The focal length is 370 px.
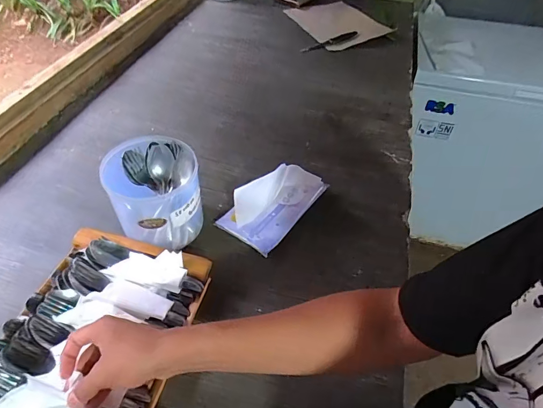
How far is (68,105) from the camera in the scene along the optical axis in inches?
34.87

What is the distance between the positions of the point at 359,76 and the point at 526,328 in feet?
3.03

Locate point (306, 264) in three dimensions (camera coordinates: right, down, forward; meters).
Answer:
(0.057, 0.098, 0.602)

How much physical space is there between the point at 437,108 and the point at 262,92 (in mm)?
712

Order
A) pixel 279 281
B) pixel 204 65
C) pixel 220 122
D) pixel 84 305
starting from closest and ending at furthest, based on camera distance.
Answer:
1. pixel 84 305
2. pixel 279 281
3. pixel 220 122
4. pixel 204 65

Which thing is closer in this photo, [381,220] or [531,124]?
[381,220]

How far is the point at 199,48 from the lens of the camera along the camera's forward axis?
1119mm

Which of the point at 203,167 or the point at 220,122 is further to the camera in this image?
the point at 220,122

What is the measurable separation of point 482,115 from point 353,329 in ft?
4.11

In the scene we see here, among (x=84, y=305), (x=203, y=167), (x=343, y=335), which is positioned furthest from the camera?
(x=203, y=167)

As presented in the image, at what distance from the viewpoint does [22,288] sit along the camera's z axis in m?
0.57

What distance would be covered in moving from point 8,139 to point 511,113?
1503 mm

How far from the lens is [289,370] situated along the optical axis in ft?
1.28

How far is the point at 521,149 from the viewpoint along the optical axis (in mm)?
1398

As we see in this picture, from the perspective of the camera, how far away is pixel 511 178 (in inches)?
57.63

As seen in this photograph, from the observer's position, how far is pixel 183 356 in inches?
14.94

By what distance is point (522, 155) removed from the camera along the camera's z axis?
4.620 ft

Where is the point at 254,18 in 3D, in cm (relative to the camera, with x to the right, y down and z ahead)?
(-5.9, -64.8, 130.8)

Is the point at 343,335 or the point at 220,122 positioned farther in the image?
the point at 220,122

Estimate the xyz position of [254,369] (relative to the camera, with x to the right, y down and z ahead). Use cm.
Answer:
(-1.8, 17.5, 39.4)

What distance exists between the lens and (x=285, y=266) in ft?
1.95

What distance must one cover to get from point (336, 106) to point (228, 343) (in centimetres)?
69.5

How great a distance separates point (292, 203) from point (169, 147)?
23.4cm
